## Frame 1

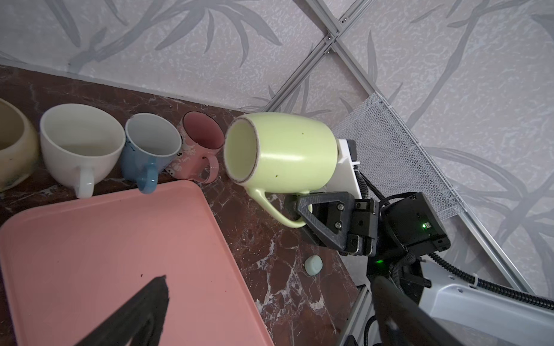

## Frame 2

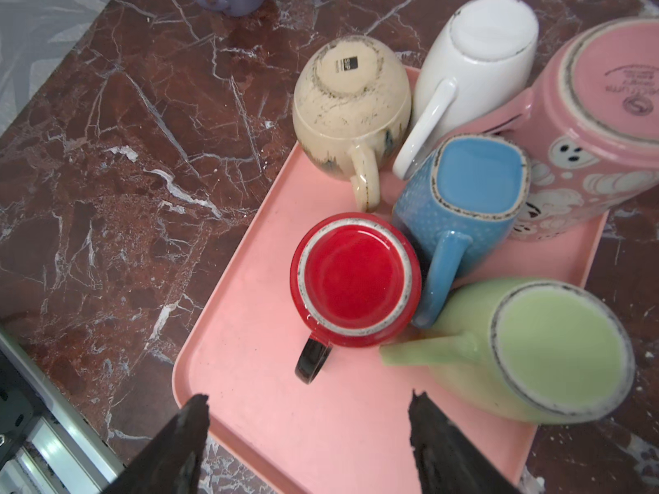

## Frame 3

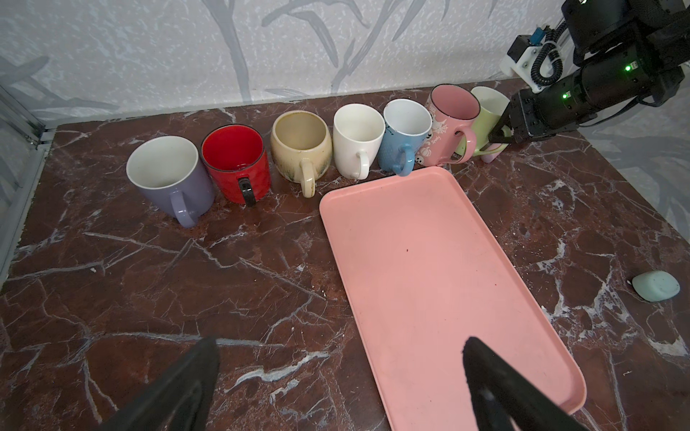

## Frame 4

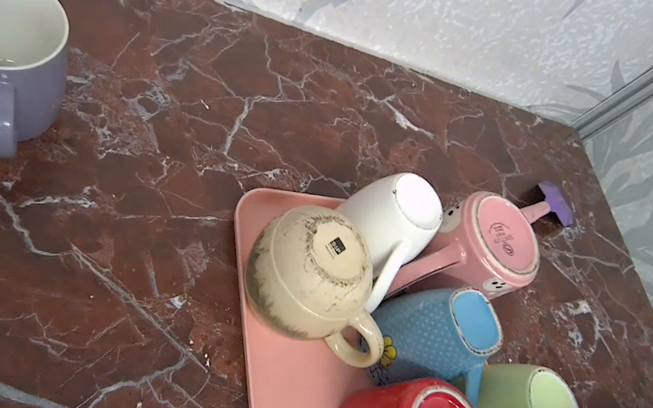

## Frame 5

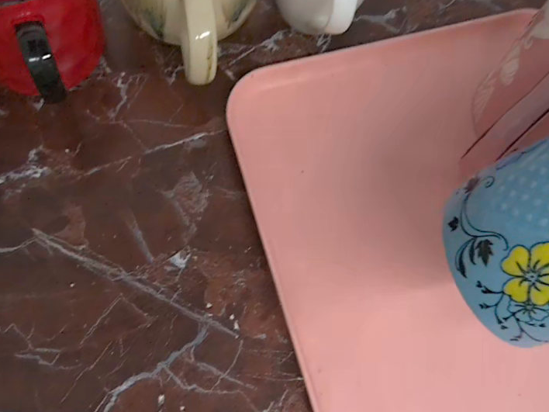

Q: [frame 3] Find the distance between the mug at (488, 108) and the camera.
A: The mug at (488, 108) lies at roughly 45.6 centimetres from the camera.
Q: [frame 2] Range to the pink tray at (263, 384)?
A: The pink tray at (263, 384) lies at roughly 24.2 centimetres from the camera.
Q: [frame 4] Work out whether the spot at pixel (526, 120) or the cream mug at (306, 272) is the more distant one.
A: Seen from the camera, of the spot at pixel (526, 120) and the cream mug at (306, 272) the further one is the spot at pixel (526, 120).
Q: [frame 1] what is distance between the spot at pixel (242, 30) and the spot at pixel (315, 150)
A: The actual distance between the spot at pixel (242, 30) and the spot at pixel (315, 150) is close to 49.3 centimetres.
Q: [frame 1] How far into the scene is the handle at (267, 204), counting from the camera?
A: From the look of it, the handle at (267, 204) is 19.8 centimetres from the camera.
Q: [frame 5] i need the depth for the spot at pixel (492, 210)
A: Along the camera's viewing axis, the spot at pixel (492, 210) is 22.6 centimetres out.
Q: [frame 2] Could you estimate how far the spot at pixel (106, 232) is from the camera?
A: The spot at pixel (106, 232) appears at a camera distance of 30.4 centimetres.
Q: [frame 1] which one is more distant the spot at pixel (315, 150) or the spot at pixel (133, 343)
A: Between the spot at pixel (315, 150) and the spot at pixel (133, 343), the greater distance from the camera belongs to the spot at pixel (315, 150).
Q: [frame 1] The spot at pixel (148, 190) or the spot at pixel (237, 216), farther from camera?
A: Given the spot at pixel (148, 190) and the spot at pixel (237, 216), the farther one from the lens is the spot at pixel (237, 216).
